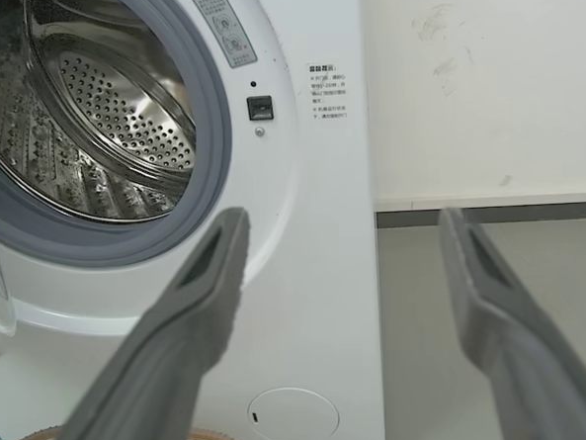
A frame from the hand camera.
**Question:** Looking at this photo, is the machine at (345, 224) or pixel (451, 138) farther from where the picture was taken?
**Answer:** Pixel (451, 138).

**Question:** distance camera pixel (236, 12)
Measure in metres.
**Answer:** 0.404 m.

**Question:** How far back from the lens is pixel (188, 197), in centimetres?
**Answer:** 49.7 cm.

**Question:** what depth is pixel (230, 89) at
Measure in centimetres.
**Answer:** 44.0 cm.

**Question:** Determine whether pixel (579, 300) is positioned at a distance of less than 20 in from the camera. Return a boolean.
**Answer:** False

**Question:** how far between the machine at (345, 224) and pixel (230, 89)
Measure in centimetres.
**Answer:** 16.5 cm.

